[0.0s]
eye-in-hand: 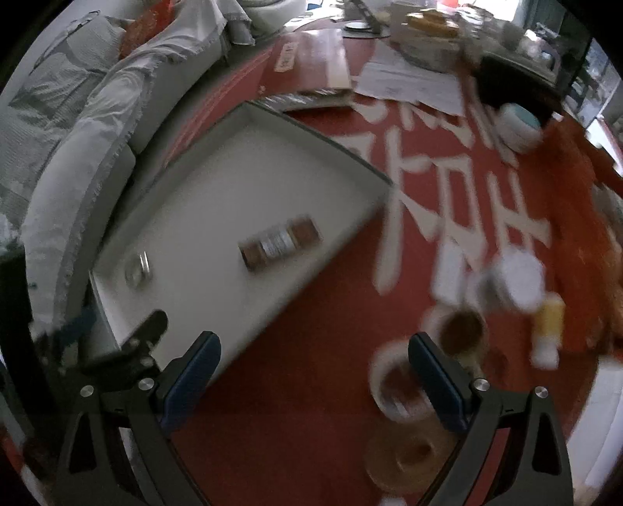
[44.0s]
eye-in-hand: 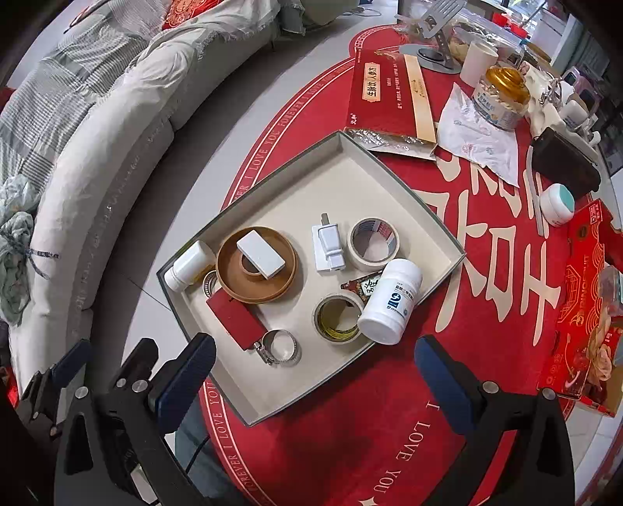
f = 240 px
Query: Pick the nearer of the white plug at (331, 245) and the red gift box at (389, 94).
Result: white plug
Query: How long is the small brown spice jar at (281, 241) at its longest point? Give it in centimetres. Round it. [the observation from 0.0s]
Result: 7
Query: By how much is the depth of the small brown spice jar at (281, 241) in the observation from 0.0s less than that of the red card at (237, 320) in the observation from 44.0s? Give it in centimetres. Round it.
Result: 4
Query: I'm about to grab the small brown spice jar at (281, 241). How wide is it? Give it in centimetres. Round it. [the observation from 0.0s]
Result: 3
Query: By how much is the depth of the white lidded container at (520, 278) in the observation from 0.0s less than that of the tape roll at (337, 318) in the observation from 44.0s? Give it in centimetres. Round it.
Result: 13
